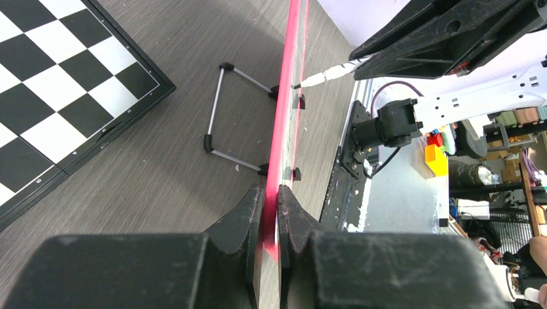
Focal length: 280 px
> Which is farther from the spot the photo was taken from, the point at (x=531, y=137) or the point at (x=401, y=170)?
point at (x=531, y=137)
> Which is farther from the spot the photo was taken from, the point at (x=482, y=38) or the point at (x=190, y=69)?
point at (x=190, y=69)
> Which is farther from the spot the photo was taken from, the point at (x=86, y=35) or the point at (x=371, y=85)?
point at (x=371, y=85)
> What's the depth of the point at (x=308, y=82) in this frame, in centimeters? Digits only.
25.2
> Estimate, in the real 3D scene, the distance from the point at (x=308, y=82) to the point at (x=371, y=85). Report lengths in centimeters. Digits only.
59.2
